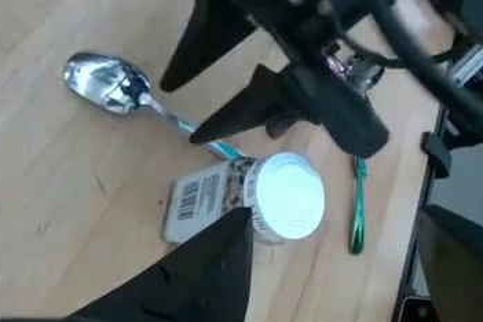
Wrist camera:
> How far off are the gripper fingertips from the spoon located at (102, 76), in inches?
8.6 in
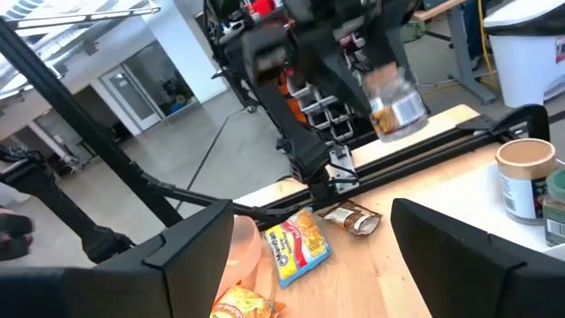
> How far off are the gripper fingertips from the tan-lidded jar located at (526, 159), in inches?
15.2 in
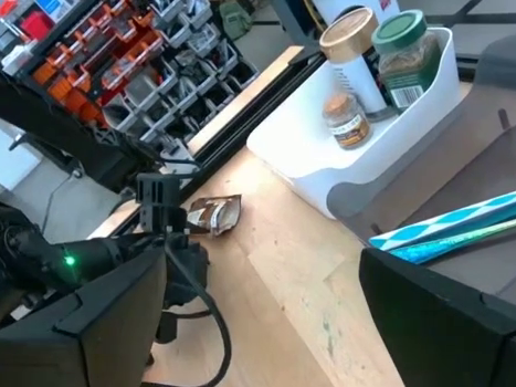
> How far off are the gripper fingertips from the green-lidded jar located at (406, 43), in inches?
11.4 in
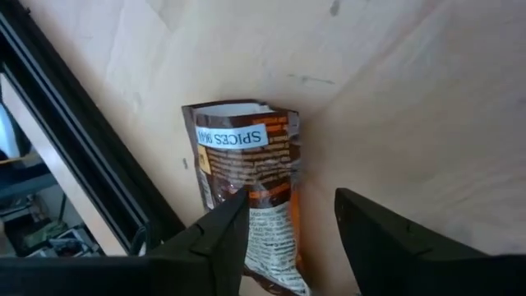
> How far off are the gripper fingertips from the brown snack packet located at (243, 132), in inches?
1.3 in
